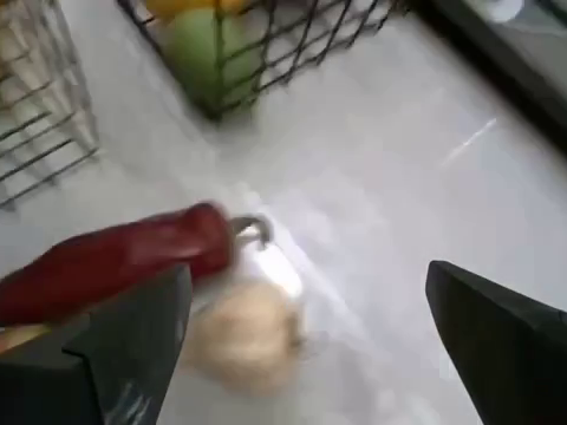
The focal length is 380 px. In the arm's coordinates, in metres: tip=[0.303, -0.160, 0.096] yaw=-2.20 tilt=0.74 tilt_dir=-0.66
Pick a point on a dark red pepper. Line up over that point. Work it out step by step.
Dark red pepper: pixel (116, 266)
Going straight down, the gripper lands at: (289, 308)
Offset right in the picture: about -0.078 m
Offset up in the picture: about 0.019 m
Picture right, in the arm's axes = (cos(yaw), sin(yaw)) = (cos(-2.20), sin(-2.20)) = (-0.589, -0.808)
Picture up, in the arm's axes = (-sin(yaw), cos(yaw)) = (0.808, -0.589)
Move = offset right * picture right + offset up * picture up = -0.078 * (-0.589, -0.808) + 0.019 * (0.808, -0.589) = (0.061, 0.052) m
Target = tip + move = (0.303, -0.160) + (0.061, 0.052) = (0.364, -0.108) m
Distance to move = sqrt(0.061^2 + 0.052^2) = 0.080 m
Lined up before moving (within 0.02 m)? 0.080 >= 0.02, so no
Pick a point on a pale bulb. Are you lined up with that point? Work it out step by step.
Pale bulb: pixel (245, 331)
Going straight down, the gripper lands at: (289, 308)
Offset right in the picture: about -0.018 m
Offset up in the picture: about -0.009 m
Picture right, in the arm's axes = (cos(yaw), sin(yaw)) = (cos(-2.20), sin(-2.20)) = (-0.589, -0.808)
Picture up, in the arm's axes = (-sin(yaw), cos(yaw)) = (0.808, -0.589)
Move = offset right * picture right + offset up * picture up = -0.018 * (-0.589, -0.808) + (-0.009) * (0.808, -0.589) = (0.003, 0.020) m
Target = tip + move = (0.303, -0.160) + (0.003, 0.020) = (0.306, -0.140) m
Distance to move = sqrt(0.003^2 + 0.020^2) = 0.02022 m
Lined up (within 0.02 m)? 0.02022 >= 0.02, so no
